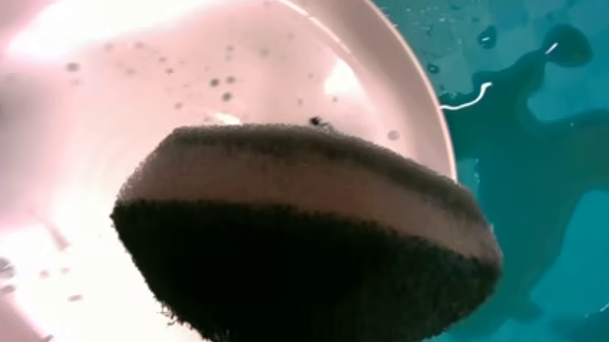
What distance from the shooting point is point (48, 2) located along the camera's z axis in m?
0.15

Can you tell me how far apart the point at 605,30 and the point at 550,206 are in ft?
0.21

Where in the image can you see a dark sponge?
(307, 242)

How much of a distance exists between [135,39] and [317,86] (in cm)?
6.5

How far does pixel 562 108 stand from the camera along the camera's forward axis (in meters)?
0.17

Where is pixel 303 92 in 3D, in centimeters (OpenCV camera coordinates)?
(-0.1, -2.7, 16.4)

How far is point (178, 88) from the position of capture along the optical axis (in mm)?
163

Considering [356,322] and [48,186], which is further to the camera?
[48,186]

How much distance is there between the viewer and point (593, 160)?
0.17 m

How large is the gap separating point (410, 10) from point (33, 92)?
0.441ft

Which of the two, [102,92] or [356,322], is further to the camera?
[102,92]

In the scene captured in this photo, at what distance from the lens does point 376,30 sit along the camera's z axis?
15.5cm

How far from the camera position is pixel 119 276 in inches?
7.01

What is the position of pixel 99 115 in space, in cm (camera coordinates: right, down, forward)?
(-7.4, -2.0, 16.4)

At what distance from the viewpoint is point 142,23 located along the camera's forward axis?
15.7cm

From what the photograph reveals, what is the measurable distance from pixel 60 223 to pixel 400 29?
143 millimetres

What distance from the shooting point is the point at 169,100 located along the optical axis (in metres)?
0.16
